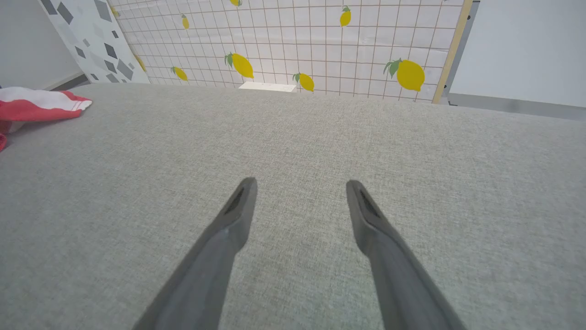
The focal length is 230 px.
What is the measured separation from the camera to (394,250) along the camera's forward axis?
71 mm

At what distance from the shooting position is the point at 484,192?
150mm

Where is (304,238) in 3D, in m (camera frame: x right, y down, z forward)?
(0.007, 0.045, 0.136)

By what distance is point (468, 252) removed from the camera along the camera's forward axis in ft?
0.40

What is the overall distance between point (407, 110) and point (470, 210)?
0.459ft

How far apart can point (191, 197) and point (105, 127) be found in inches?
7.54

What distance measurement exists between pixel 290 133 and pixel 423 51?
0.60m

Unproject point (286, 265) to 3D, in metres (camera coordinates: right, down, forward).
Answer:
(-0.004, 0.056, 0.125)

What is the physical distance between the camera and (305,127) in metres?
0.23

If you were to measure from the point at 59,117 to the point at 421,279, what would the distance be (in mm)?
430

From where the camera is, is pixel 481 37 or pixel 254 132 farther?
pixel 481 37

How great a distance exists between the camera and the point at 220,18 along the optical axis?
76.0cm

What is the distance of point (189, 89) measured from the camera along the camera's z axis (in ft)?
1.16

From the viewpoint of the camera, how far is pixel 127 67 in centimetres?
108.8

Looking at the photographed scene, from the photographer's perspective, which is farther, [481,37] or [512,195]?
[481,37]

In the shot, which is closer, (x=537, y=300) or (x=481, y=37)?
(x=537, y=300)

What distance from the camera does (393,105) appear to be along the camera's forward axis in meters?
0.26

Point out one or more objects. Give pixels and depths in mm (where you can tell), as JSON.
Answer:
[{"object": "lemon-patterned tiled wall", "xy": [320, 41], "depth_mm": 696}, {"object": "small white block", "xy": [268, 86]}]
